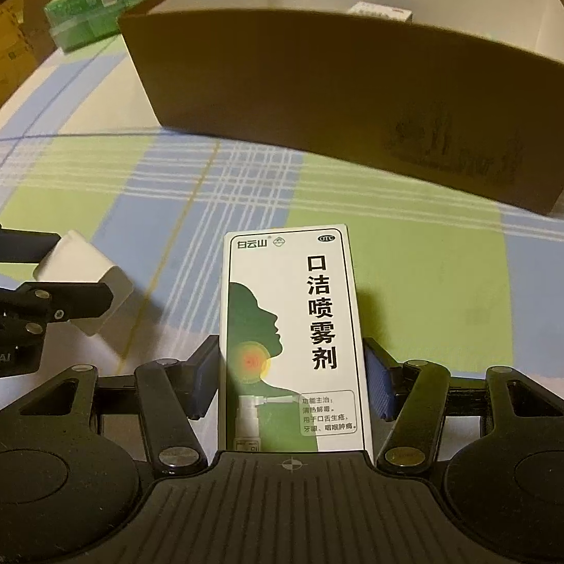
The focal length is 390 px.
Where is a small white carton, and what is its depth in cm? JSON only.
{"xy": [293, 379], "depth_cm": 12.4}
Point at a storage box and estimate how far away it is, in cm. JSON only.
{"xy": [485, 97], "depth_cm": 18.6}
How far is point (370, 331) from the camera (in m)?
0.207
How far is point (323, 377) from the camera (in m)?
0.123
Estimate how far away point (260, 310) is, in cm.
13.7
